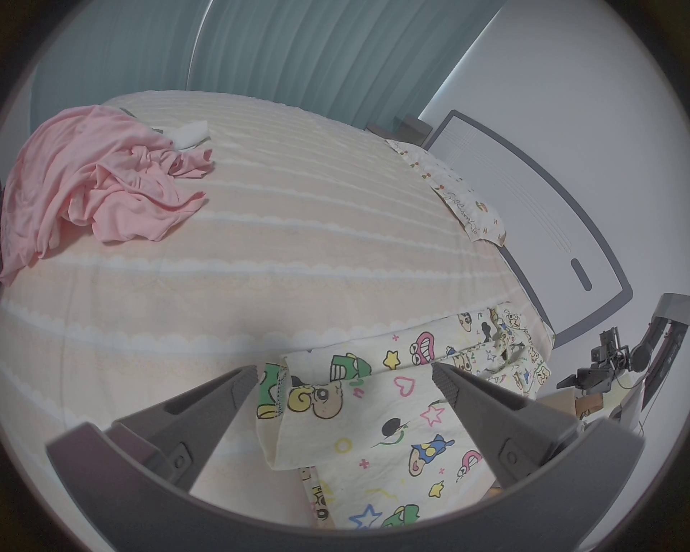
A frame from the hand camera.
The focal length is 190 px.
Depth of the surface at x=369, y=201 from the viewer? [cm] 37.8
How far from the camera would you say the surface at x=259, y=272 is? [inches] 7.1
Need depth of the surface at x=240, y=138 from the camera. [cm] 33.0
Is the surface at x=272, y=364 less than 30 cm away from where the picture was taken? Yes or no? Yes
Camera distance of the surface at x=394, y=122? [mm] 1269
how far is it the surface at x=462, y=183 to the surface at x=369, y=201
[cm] 78.7
